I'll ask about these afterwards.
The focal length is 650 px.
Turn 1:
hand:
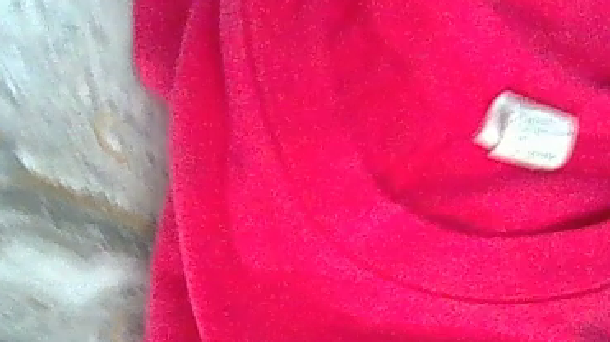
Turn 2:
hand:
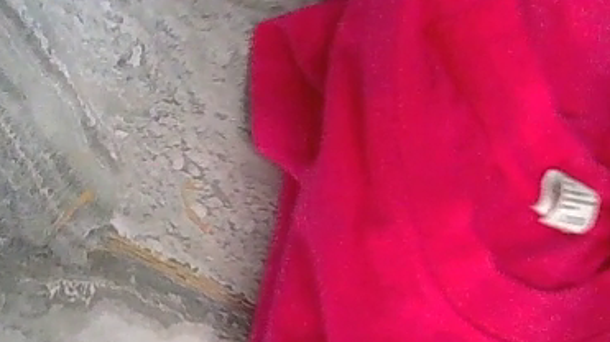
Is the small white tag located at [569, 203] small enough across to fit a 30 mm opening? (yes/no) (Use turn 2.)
yes

